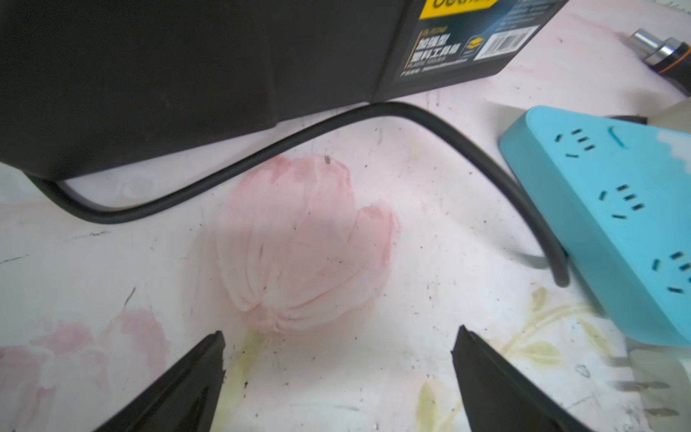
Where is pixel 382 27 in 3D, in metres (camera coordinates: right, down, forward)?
(0.021, -0.086, 0.122)

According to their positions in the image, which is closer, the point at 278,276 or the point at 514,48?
the point at 278,276

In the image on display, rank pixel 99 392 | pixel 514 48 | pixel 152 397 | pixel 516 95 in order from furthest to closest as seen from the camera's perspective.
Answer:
pixel 516 95 → pixel 514 48 → pixel 99 392 → pixel 152 397

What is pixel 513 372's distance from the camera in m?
0.072

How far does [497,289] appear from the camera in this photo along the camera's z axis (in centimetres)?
16.0

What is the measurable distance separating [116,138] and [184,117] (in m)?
0.035

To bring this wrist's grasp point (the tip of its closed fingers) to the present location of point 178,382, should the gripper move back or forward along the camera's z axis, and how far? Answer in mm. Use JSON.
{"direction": "back", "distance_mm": 25}

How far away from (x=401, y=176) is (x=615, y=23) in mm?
331

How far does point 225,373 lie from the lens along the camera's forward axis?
125 millimetres

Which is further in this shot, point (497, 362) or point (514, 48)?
point (514, 48)

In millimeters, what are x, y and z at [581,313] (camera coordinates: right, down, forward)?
(164, 65, 164)

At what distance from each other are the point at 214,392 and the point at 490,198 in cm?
19.5

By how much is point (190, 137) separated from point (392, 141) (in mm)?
134

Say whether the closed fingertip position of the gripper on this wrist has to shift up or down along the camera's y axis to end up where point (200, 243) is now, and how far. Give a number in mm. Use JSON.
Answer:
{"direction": "up", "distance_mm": 33}

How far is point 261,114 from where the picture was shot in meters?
0.149

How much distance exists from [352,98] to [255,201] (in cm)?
9.4

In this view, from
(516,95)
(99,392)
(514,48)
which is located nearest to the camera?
(99,392)

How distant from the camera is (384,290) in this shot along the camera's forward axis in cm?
14.9

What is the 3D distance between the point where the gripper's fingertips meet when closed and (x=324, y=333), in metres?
0.045

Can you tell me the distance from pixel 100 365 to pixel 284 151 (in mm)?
142

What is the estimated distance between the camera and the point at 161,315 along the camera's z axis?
0.420 feet

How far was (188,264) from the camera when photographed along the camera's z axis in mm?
137

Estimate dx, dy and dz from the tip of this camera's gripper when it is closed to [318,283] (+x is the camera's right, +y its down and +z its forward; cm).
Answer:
(-1.3, -1.0, 4.9)

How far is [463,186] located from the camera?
0.179 meters

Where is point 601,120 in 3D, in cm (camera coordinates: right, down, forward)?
(17.9, -5.7, 16.6)

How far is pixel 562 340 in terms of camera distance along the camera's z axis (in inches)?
6.15
